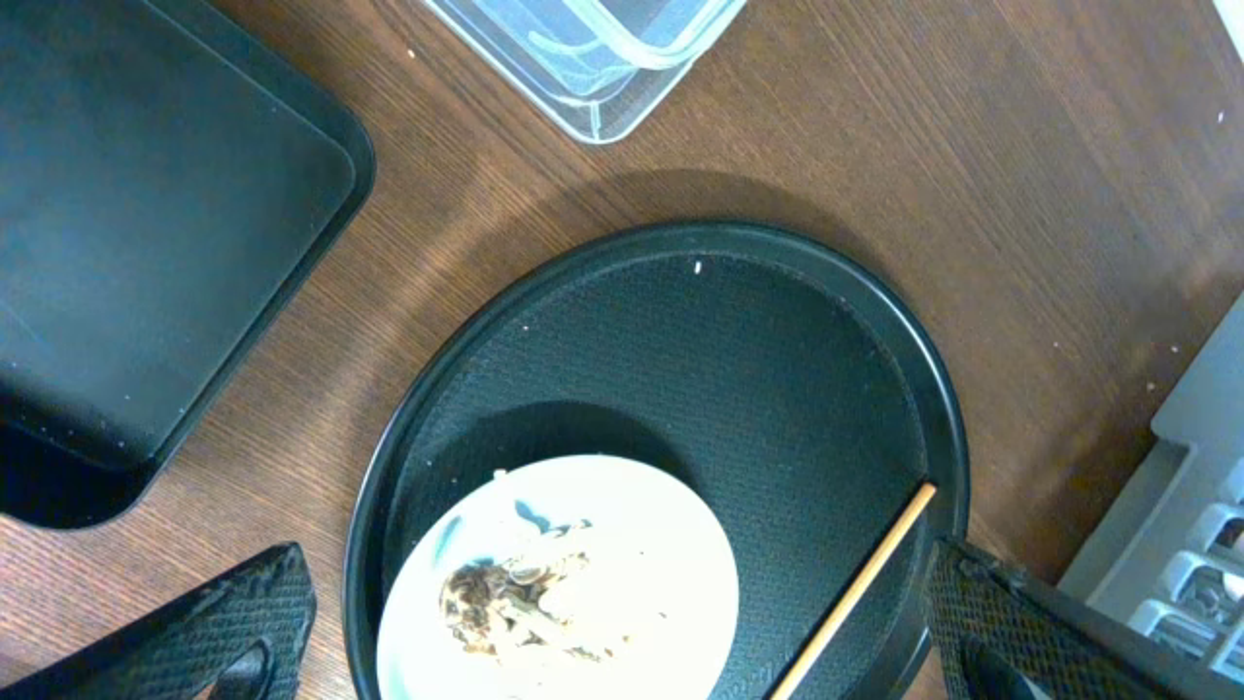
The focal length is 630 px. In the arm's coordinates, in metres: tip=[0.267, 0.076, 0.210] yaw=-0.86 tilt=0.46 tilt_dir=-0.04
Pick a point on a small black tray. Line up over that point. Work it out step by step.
Small black tray: at (187, 164)
Spot straight below the gripper: (476, 365)
Gap right in the image ~ -0.114 m
Gap up in the image ~ 0.088 m
Image right, in the arm's axes = (cos(yaw), sin(yaw)) = (cos(-0.86), sin(-0.86)) = (0.652, -0.758)
Image up, in the arm's axes = (-sin(yaw), cos(yaw)) = (0.758, 0.652)
Move = gap right * image right + gap up * image up = -0.114 * (0.652, -0.758) + 0.088 * (0.758, 0.652) = (-0.008, 0.144) m
Target = tip + move = (0.267, 0.076) + (-0.008, 0.144) = (0.259, 0.220) m
Distance to move = sqrt((-0.008)**2 + 0.144**2) = 0.144 m
Lined up already (within 0.02 m)? 0.144 >= 0.02, so no
